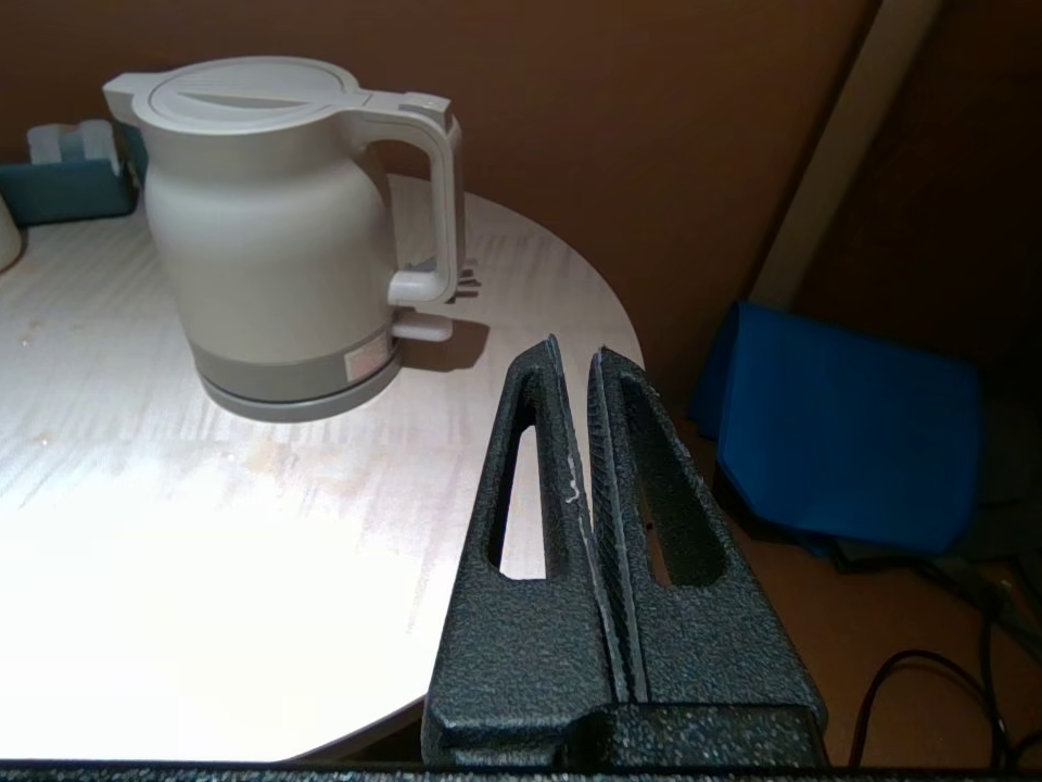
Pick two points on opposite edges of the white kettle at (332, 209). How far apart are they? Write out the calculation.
Physical span ≈ 16.5 cm
Endpoints: (164, 266), (459, 167)
Apparent span = √((459 - 164)² + (266 - 167)²) = 311 px
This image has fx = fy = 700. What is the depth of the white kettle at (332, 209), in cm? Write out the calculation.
Distance = focal length · physical span / apparent span = 700 · 16.5 / 311 = 37.1 cm
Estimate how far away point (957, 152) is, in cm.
62.0
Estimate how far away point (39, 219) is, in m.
0.600
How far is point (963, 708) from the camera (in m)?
0.530
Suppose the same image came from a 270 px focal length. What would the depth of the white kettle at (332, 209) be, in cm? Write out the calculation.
Distance = focal length · physical span / apparent span = 270 · 16.5 / 311 = 14.3 cm
